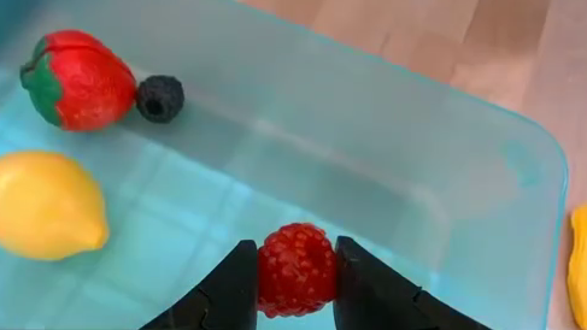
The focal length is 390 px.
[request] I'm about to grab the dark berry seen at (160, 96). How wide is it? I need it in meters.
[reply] Around 0.023 meters
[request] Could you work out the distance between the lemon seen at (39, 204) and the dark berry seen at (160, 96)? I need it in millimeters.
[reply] Around 75 millimeters
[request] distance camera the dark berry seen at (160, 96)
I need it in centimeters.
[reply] Around 18.9 centimeters
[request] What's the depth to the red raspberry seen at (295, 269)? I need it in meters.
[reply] Around 0.096 meters
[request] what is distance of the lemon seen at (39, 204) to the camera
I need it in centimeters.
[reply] Around 14.5 centimeters
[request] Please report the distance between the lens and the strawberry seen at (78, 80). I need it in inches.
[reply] Around 6.5 inches
